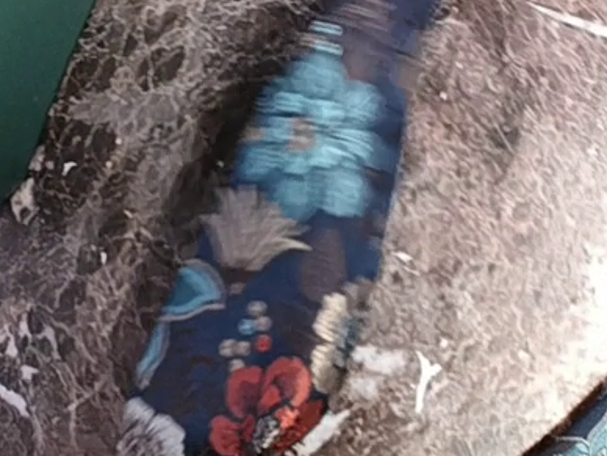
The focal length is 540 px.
Q: What is the distance between the camera and pixel (16, 392), in meters? Answer in JSON.
A: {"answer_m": 0.171}
Q: Straight-line distance, pixel (191, 14) to pixel (524, 82), in meters? Answer in JSON.
A: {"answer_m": 0.115}
Q: Compute the depth of pixel (391, 278) in camera coordinates. (in meters) Answer in JSON.
A: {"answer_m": 0.158}
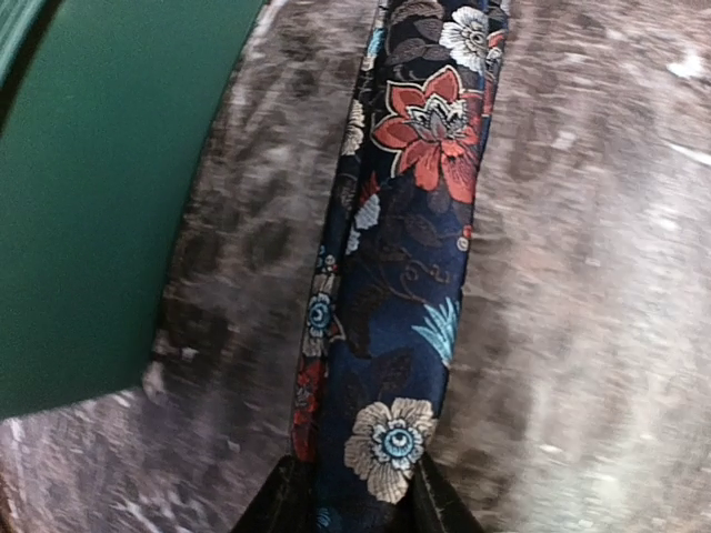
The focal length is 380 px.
Q: What is the distance between the camera and pixel (603, 362), in meters? Answer in JSON.
A: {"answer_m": 0.082}
Q: Straight-line distance, pixel (324, 27) to pixel (616, 454), in meters? Answer in JSON.
A: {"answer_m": 0.168}
Q: Compute the depth of pixel (616, 454) in camera coordinates. (in meters) Answer in JSON.
A: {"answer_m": 0.077}
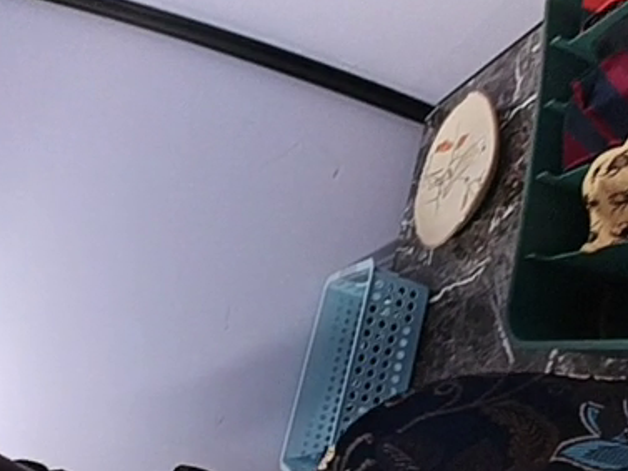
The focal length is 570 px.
Q: What is the distance between the camera and pixel (237, 232), in meters? Answer in JSON.
A: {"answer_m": 0.862}
Q: Straight-line distance, pixel (402, 87) to pixel (67, 323), in meters? Answer in JSON.
A: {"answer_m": 0.644}
Q: Compute the depth of pixel (67, 323) in camera coordinates. (in meters) Answer in JSON.
A: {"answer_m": 0.781}
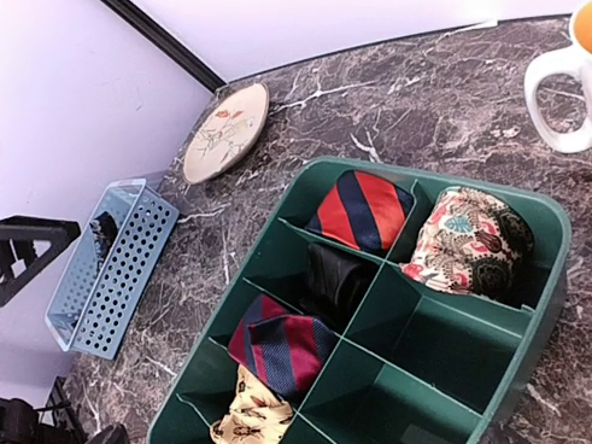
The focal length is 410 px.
Q: What is the distance between the camera and pixel (45, 94), in meters? Answer in JSON.
A: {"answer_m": 0.671}
Q: Straight-line distance, pixel (588, 188) to pixel (590, 147), in meters? Answer in JSON.
A: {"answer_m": 0.033}
Q: Compute the depth of pixel (588, 188) in camera coordinates. (in meters) Answer in JSON.
A: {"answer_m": 0.262}
